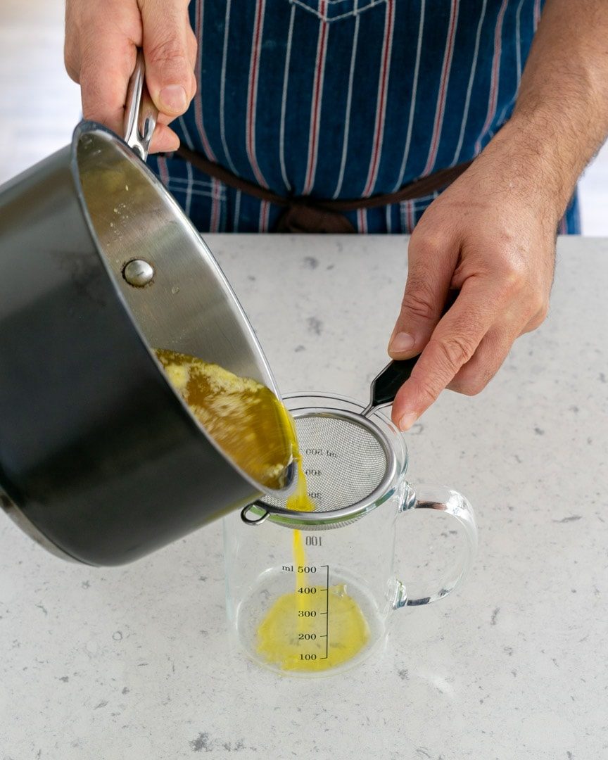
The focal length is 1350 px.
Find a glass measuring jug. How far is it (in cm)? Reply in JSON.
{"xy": [331, 560], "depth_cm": 68.8}
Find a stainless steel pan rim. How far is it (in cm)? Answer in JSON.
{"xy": [198, 243], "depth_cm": 63.4}
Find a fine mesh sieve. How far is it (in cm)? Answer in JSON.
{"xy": [341, 461], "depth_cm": 69.9}
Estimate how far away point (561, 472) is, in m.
0.773
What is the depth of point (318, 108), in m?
0.911
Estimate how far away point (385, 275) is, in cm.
92.0
